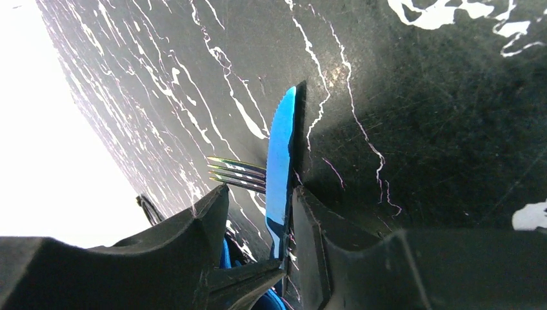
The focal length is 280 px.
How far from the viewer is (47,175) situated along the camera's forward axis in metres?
0.723

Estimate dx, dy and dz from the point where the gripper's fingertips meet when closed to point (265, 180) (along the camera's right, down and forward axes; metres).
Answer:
(0.003, -0.004, 0.024)

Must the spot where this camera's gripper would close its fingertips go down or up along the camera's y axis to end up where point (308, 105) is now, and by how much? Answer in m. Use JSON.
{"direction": "up", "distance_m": 0.039}

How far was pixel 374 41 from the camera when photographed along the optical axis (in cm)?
8.1

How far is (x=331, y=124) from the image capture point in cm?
11.0

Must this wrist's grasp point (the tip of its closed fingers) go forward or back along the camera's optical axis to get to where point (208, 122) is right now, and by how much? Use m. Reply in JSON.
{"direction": "forward", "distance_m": 0.044}

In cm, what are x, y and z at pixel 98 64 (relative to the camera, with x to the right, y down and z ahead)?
(-21.8, -11.6, 34.4)

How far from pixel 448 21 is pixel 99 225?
2.879 ft

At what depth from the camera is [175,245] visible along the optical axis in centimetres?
7.1

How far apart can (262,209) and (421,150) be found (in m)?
0.133

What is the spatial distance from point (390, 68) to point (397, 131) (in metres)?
0.021

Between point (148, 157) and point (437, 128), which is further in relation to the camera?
point (148, 157)

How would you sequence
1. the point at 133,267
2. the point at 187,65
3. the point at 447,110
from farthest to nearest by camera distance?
the point at 187,65 > the point at 447,110 > the point at 133,267

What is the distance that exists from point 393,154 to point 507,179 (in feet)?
0.103

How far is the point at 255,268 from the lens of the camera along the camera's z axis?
0.191 metres

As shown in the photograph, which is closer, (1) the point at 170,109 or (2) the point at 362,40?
(2) the point at 362,40

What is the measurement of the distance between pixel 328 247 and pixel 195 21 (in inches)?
5.11

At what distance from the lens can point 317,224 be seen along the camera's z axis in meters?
0.089

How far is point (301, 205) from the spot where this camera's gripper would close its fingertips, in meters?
0.038

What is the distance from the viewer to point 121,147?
559mm

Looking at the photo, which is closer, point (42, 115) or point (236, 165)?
point (236, 165)

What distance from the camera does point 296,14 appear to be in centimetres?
9.6

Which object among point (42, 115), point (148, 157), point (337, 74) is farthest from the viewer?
point (42, 115)

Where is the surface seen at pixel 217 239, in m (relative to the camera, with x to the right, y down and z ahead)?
(-0.024, 0.035, 0.120)

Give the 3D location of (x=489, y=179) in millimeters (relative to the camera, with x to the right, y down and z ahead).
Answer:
(60, 6, 77)

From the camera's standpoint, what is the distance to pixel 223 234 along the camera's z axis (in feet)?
0.446
